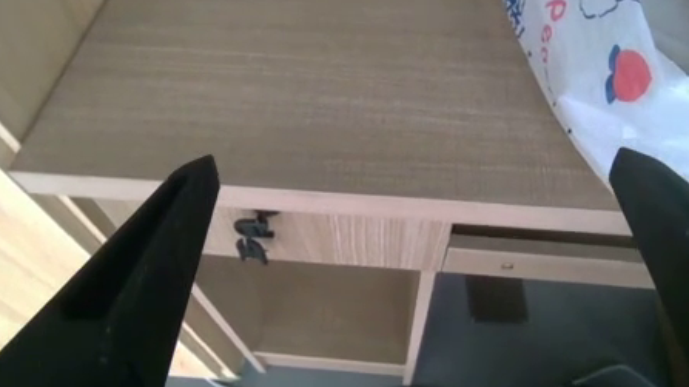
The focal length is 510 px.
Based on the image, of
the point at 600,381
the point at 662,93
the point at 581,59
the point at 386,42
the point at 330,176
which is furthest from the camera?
the point at 600,381

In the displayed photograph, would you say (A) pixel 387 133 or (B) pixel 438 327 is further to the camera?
(B) pixel 438 327

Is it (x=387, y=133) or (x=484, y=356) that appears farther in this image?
(x=484, y=356)

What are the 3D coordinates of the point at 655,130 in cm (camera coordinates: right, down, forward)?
(16.4, -3.3, 26.8)

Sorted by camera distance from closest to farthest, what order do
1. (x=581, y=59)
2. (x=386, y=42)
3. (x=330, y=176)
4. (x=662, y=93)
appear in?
1. (x=662, y=93)
2. (x=581, y=59)
3. (x=330, y=176)
4. (x=386, y=42)

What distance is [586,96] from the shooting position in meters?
0.291

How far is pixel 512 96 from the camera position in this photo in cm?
40.0

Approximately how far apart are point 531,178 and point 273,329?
2.170 ft

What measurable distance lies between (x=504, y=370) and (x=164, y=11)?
2.770 feet

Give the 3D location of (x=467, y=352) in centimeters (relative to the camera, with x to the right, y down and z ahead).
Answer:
(23.7, 30.6, 99.4)

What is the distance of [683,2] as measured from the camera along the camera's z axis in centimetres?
44.0

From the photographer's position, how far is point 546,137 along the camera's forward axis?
0.375 meters

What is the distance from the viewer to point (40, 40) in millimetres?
410

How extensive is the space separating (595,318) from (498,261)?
70.1 centimetres

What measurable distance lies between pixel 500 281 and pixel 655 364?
320 mm

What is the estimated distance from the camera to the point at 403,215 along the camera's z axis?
36.4 cm

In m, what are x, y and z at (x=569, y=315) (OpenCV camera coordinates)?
(0.449, 0.244, 1.024)

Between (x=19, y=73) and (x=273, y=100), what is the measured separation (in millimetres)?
187

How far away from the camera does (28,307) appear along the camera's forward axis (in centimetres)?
66.4

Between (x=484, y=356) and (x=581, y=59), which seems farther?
(x=484, y=356)

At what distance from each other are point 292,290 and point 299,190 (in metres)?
0.625

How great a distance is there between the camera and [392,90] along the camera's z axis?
0.407 metres

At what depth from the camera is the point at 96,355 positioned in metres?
0.079
